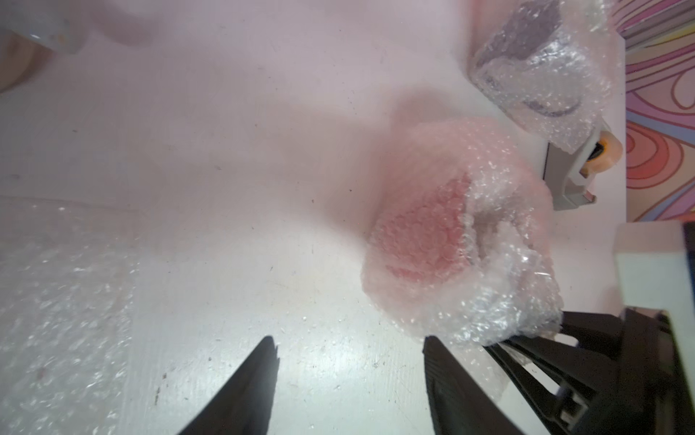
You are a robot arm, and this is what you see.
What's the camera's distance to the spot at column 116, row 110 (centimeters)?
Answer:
Approximately 14.6cm.
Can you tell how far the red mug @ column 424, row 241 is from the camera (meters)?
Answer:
Depth: 0.155m.
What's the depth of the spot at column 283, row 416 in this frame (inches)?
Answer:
Around 7.3in.
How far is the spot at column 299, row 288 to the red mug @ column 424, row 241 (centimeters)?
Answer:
They're about 10.1cm apart.
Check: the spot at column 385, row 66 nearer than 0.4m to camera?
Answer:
yes
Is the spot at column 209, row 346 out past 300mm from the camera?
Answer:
no
